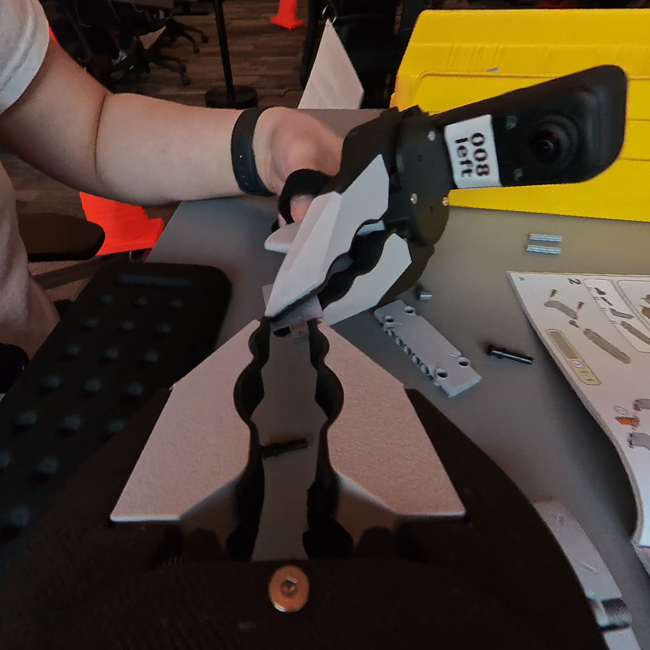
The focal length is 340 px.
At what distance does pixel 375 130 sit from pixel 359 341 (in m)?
0.115

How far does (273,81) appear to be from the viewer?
2916mm

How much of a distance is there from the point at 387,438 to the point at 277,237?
0.141 metres

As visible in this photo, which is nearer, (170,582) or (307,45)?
(170,582)

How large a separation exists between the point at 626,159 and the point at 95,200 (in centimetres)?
149.9

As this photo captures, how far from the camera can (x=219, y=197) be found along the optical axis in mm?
328

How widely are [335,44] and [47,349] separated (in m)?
1.448

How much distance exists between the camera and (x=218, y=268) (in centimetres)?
26.6

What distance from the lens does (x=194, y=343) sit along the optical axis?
197mm

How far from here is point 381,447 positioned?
0.077 metres

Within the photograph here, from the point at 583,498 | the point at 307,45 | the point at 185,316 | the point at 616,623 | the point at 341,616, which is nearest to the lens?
the point at 341,616

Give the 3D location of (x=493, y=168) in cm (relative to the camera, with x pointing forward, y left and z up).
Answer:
(21.1, -9.4, 8.7)

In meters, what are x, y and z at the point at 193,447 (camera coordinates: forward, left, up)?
(0.073, 0.030, -0.028)

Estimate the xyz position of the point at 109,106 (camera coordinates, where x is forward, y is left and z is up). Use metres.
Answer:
(0.319, 0.202, 0.202)

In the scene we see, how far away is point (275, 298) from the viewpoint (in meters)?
0.150

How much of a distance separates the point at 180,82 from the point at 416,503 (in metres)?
3.723

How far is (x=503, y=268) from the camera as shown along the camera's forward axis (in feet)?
0.907

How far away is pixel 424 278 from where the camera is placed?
0.266 metres

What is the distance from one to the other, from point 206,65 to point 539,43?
12.359 ft

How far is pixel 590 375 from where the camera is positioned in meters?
0.198

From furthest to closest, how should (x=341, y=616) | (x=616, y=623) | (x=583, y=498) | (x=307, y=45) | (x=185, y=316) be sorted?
(x=307, y=45) > (x=185, y=316) > (x=583, y=498) > (x=616, y=623) > (x=341, y=616)

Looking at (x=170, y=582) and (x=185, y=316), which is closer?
(x=170, y=582)
